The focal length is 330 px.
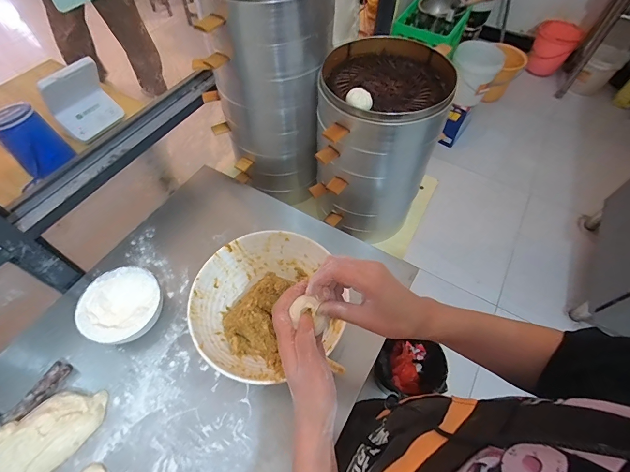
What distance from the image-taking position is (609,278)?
126.6cm

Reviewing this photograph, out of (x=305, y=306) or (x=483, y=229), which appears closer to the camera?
(x=305, y=306)

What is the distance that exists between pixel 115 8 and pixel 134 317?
2029 millimetres

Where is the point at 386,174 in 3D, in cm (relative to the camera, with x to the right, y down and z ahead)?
(15.2, -13.0, 69.9)

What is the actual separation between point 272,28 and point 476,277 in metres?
1.439

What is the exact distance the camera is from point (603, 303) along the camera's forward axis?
1304mm

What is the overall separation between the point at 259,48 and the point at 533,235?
1.783m

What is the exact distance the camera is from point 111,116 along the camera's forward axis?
708 mm

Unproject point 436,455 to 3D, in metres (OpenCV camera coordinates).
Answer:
(0.111, 0.201, 0.301)

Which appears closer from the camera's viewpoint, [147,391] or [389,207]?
[147,391]

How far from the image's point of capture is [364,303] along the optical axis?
31.5cm

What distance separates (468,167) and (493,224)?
1.354 feet

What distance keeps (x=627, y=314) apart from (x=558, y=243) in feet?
2.023

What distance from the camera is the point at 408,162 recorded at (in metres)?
0.681

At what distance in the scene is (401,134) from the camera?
0.590 meters

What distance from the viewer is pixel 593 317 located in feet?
4.415

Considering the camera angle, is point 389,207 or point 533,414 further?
point 389,207

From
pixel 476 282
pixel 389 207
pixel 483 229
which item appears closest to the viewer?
pixel 389 207

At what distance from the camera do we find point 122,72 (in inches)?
83.50

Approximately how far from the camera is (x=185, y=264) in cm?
70.1

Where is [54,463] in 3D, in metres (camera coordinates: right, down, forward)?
(-0.391, 0.342, 0.495)

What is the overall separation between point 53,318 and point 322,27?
770 millimetres

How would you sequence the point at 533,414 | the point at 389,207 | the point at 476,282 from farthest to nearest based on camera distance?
the point at 476,282 > the point at 389,207 > the point at 533,414
